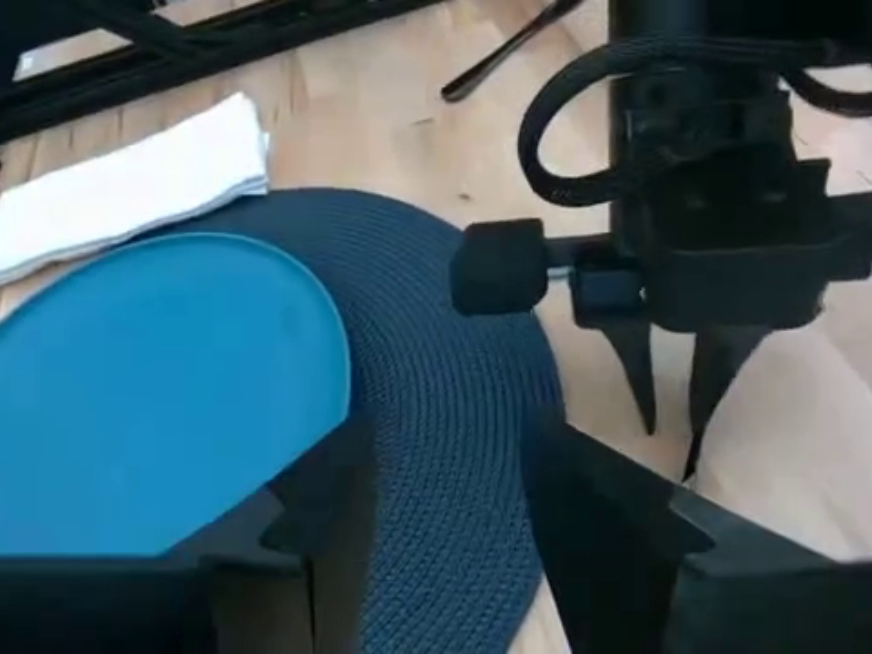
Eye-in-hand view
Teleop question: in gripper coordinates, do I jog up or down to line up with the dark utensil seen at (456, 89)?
up

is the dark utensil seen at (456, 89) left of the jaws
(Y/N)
N

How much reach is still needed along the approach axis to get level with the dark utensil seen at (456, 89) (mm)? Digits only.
417

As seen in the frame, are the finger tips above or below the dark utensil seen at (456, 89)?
below

